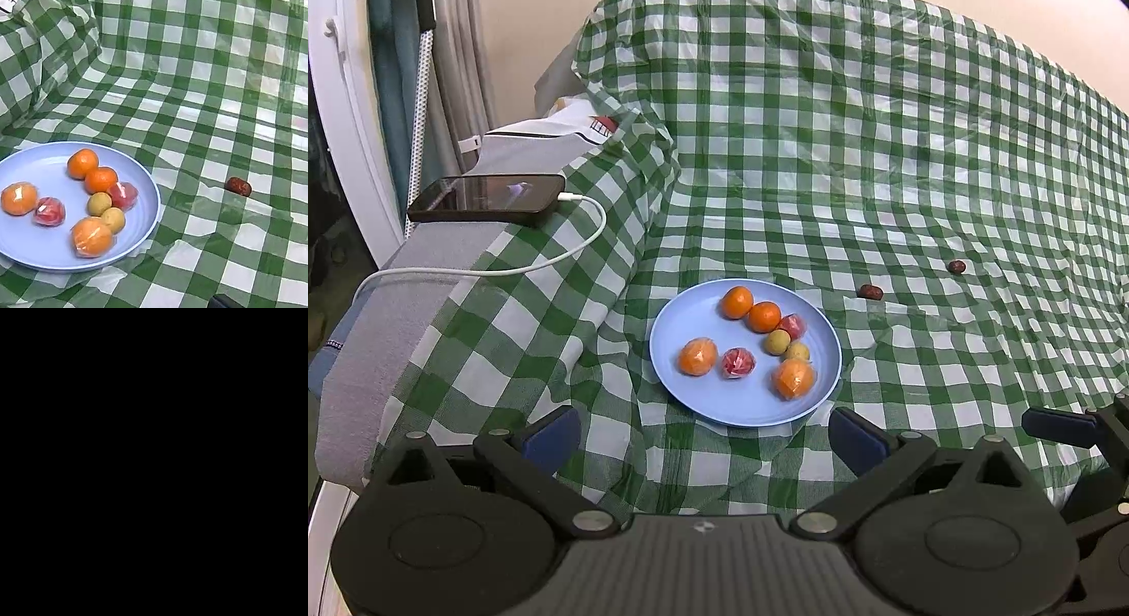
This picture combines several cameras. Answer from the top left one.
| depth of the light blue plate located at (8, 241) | 35.7 cm. |
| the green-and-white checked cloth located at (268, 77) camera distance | 64.0 cm. |
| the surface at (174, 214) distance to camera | 42.3 cm. |
